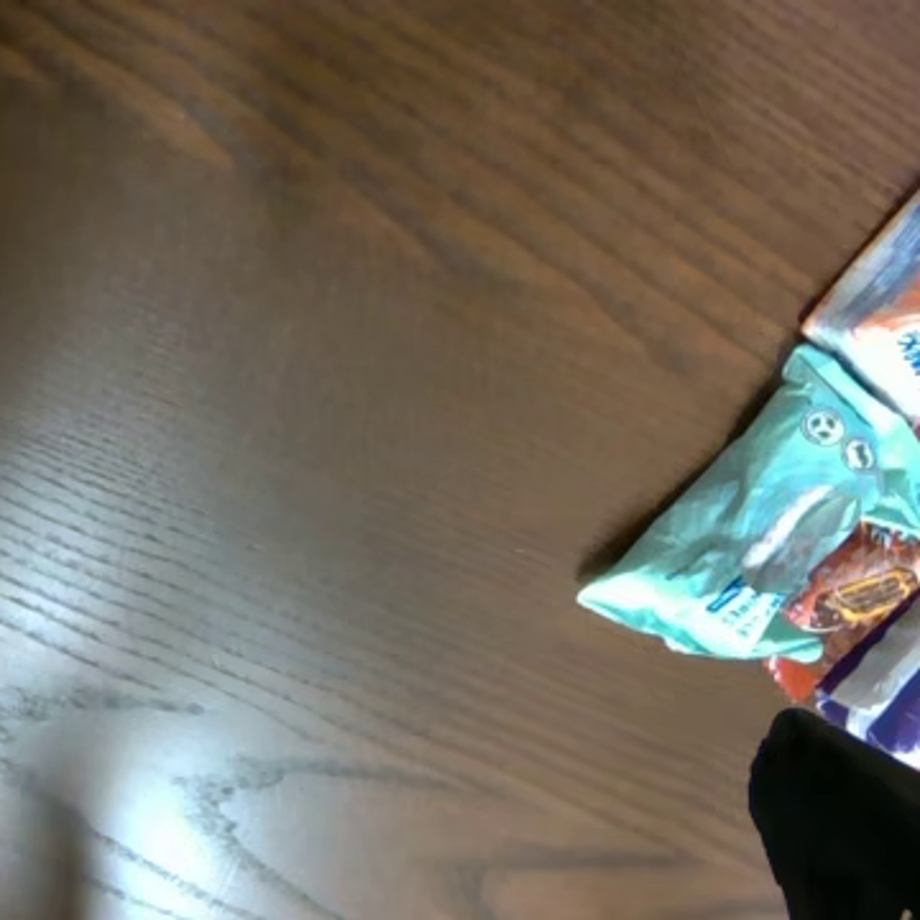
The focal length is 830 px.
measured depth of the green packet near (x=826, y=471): 28.1cm
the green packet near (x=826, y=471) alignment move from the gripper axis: 16.2cm to the right; 5.5cm down
